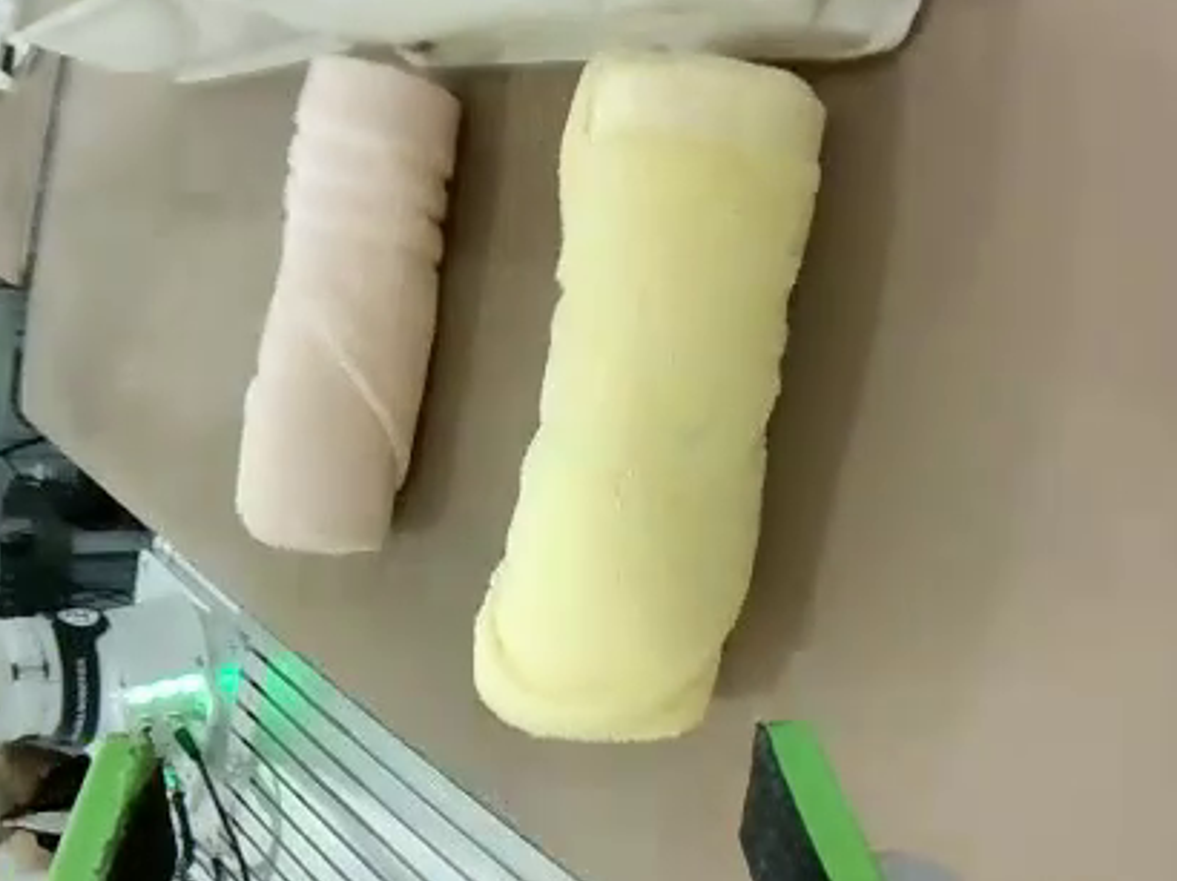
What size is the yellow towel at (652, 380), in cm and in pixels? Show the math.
Real size ≈ 20.6 cm
Endpoints: (588, 741), (711, 57)
Size in the image = sqrt((711 - 588)^2 + (741 - 57)^2) = 695 px
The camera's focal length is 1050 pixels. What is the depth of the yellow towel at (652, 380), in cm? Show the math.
Distance from the camera = focal length * real size / size in the image = 1050 * 20.6 / 695 = 31.1 cm
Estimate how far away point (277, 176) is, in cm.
58.9
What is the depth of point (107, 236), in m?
0.814
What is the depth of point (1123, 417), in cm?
24.2
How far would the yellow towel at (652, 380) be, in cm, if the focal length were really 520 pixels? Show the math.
Distance from the camera = focal length * real size / size in the image = 520 * 20.6 / 695 = 15.4 cm
